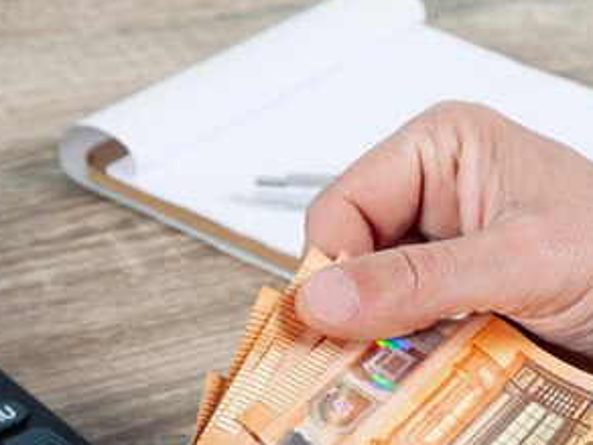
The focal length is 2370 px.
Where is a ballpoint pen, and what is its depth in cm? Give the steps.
Pixel: (291, 187)
Endpoints: (256, 192), (334, 177)
Apparent span = sqrt((334 - 256)**2 + (192 - 177)**2) = 79 px
Real span ~ 2.5 cm
Depth = focal length * real span / apparent span = 2370 * 2.5 / 79 = 75.0 cm
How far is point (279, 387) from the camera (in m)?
0.595
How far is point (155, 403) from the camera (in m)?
0.680
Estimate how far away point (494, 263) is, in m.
0.616
